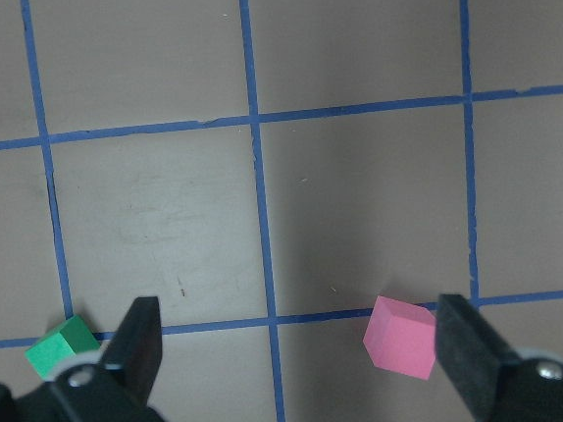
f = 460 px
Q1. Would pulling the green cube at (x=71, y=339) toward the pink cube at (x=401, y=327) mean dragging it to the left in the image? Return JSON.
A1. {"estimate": "no"}

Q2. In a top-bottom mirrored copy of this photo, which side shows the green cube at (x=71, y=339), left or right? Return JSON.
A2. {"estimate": "left"}

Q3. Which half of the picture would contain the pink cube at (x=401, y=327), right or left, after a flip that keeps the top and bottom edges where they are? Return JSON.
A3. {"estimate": "left"}

